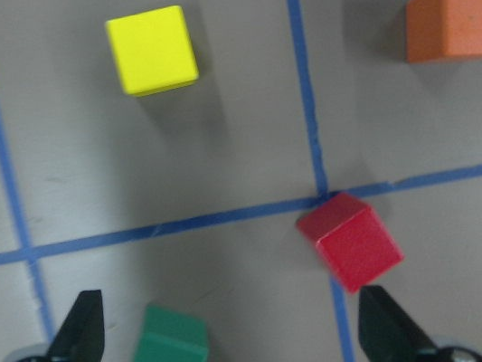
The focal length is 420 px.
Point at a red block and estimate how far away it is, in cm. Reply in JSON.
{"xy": [346, 231], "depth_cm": 29.3}
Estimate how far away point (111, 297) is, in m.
0.339
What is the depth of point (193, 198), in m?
0.334
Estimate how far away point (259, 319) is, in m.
0.346
